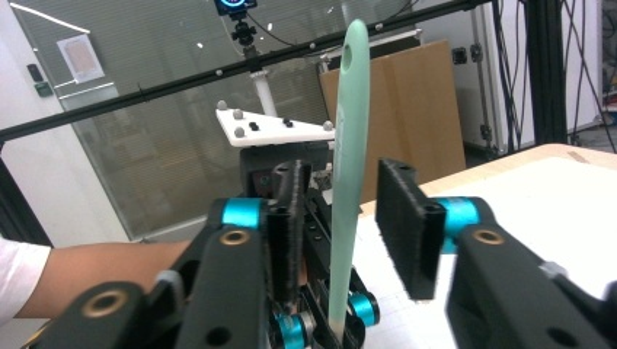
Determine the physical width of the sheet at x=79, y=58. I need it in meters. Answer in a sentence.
I'd estimate 0.20 meters.
